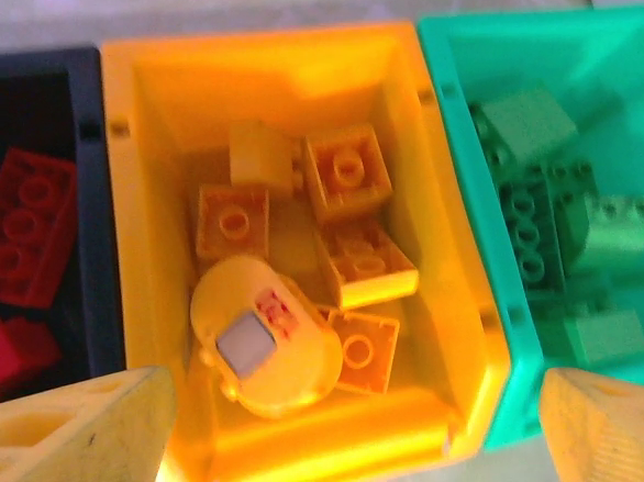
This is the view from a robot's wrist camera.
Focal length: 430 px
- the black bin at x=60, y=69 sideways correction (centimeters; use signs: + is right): -10.4
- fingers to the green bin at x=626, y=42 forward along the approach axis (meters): 0.158
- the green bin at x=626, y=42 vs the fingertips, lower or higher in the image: higher
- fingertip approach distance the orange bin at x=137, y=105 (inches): 3.3
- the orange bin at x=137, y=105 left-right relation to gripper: left
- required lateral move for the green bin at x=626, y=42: right
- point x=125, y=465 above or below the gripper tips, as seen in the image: below
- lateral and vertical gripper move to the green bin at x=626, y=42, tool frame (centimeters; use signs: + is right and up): (12.9, 5.0)
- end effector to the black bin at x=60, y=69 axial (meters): 0.086
